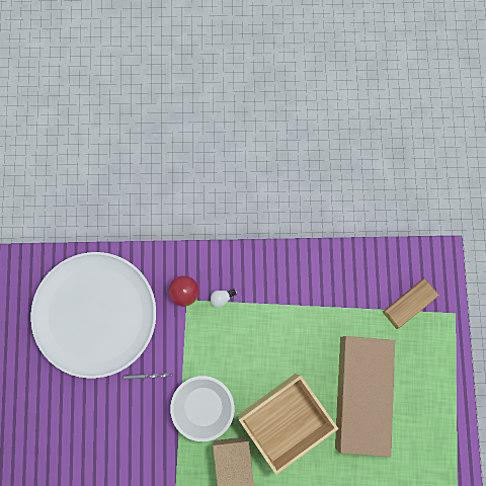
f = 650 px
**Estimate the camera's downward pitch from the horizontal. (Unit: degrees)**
80 deg

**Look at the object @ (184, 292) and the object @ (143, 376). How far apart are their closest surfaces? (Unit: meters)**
0.09 meters

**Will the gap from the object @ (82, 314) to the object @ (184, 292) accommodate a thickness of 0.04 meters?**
no

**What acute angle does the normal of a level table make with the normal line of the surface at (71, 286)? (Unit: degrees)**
0 deg

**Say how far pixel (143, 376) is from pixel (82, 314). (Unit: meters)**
0.12 meters

